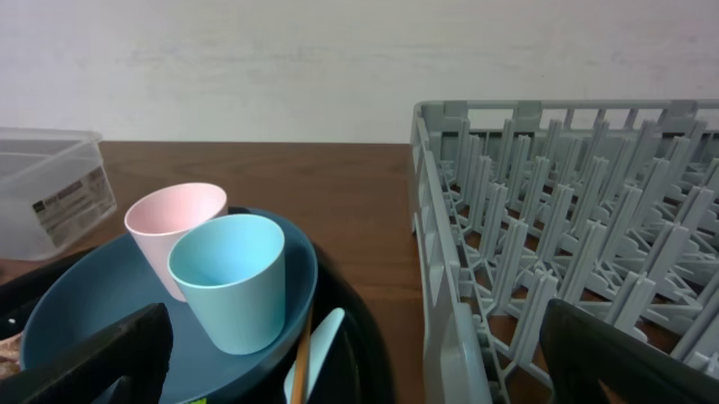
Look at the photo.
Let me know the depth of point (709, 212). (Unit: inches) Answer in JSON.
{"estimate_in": 14.1}
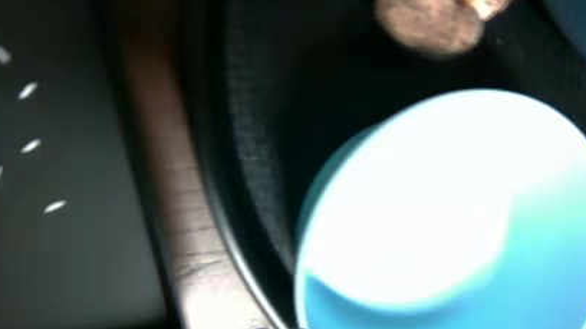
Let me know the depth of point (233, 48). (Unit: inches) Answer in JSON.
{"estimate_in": 6.8}
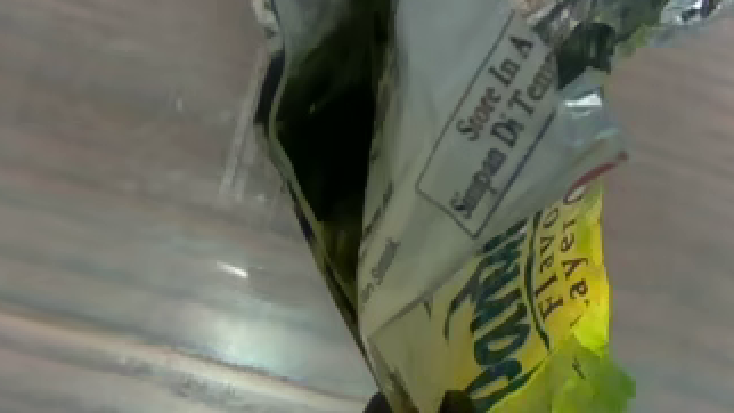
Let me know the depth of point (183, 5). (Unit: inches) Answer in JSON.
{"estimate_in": 6.6}
